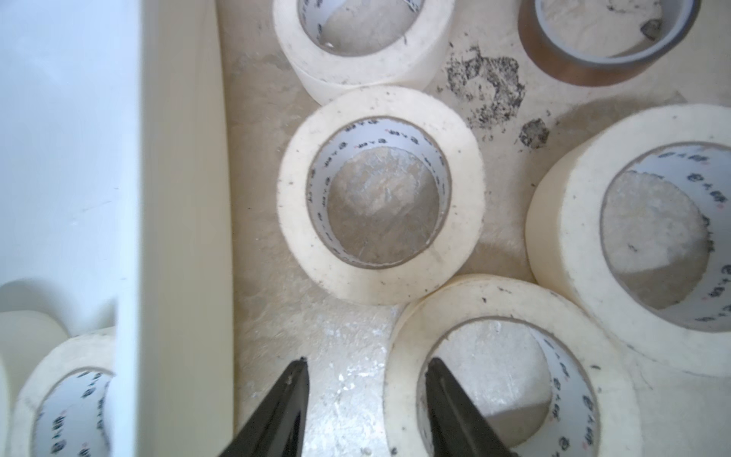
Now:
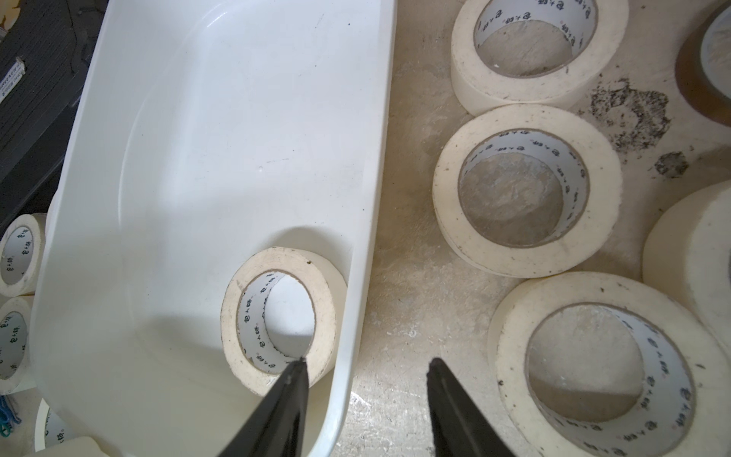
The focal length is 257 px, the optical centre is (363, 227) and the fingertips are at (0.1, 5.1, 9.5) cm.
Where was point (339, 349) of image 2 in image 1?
out of view
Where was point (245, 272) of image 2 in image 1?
[37, 382]
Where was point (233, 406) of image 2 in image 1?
out of view
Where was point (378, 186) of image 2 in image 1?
[142, 235]
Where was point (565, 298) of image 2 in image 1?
[447, 320]
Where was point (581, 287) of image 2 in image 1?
[462, 302]
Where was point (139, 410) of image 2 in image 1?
out of view
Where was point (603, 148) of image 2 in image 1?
[457, 127]
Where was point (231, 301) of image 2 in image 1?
[21, 431]
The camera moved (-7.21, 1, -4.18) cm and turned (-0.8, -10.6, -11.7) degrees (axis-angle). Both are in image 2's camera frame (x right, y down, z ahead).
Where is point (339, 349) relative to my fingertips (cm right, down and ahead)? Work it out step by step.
Match in image 1: out of view, so can't triangulate
Depth by eye: about 14.4 cm
Right of the camera: about -1.3 cm
Down from the camera: about 6.4 cm
From the fingertips = (right, down, depth) - fingertips = (-1.3, 6.4, 14.4) - (0.1, 5.1, 9.5) = (-1.4, 1.3, 4.9) cm
Between the fingers? no
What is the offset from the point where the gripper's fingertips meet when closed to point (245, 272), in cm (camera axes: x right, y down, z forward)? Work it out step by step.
Match in image 1: (37, 382)
Lens distortion: small
With the camera's turn undone = (37, 382) rotated by (0.8, 10.6, 11.7) degrees = (122, 298)
Shift in x = 122 - 245 = -123 px
Pixels from centre = 122 - 363 = -241 px
Depth = (focal length * move right - pixels from centre * move ahead) / shift = (257 * (-7.21) - (-241) * (-4.18)) / (-123) = (-1852.97 - 1007.38) / (-123) = -2860.35 / (-123) = 23.3 cm
Right of the camera: about -10.7 cm
Down from the camera: about 3.8 cm
From the fingertips = (right, down, depth) - fingertips = (-10.7, 3.8, 23.3) - (0.1, 5.1, 9.5) = (-10.8, -1.3, 13.8) cm
Between the fingers? no
